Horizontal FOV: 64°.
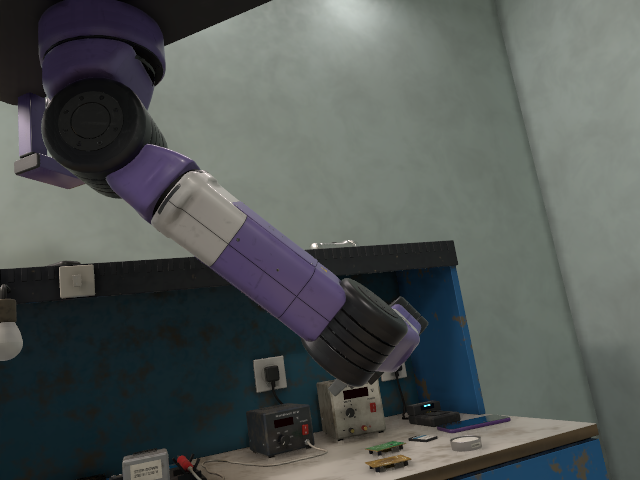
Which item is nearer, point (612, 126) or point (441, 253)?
point (441, 253)

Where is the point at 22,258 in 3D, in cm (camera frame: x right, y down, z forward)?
(-71.4, 4.4, 123.1)

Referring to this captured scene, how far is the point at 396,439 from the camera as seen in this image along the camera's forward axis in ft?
3.662

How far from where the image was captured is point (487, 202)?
182.9 cm

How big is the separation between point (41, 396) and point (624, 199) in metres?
1.741

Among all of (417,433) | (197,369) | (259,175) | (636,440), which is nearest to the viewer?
(417,433)

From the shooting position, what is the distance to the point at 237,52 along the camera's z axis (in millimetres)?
1596

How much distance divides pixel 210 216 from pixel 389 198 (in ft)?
3.768

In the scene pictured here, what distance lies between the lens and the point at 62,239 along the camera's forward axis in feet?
4.182

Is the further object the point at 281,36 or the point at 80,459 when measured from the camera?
the point at 281,36

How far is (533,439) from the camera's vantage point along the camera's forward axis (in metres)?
0.929

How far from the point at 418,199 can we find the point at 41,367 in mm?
1189

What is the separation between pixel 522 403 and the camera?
167.2 centimetres

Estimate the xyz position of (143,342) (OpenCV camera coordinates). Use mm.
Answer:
(-435, 253, 1266)

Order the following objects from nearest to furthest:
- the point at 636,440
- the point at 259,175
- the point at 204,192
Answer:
the point at 204,192, the point at 259,175, the point at 636,440

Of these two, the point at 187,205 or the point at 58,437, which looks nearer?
the point at 187,205

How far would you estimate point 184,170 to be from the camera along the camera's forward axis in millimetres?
593

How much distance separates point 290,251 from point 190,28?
33.7cm

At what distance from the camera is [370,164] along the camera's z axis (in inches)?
66.13

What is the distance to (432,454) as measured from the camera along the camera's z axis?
930mm

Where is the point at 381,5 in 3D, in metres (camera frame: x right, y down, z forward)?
(0.224, -0.856, 1.872)

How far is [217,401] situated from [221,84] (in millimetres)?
913

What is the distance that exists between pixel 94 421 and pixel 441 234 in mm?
1156
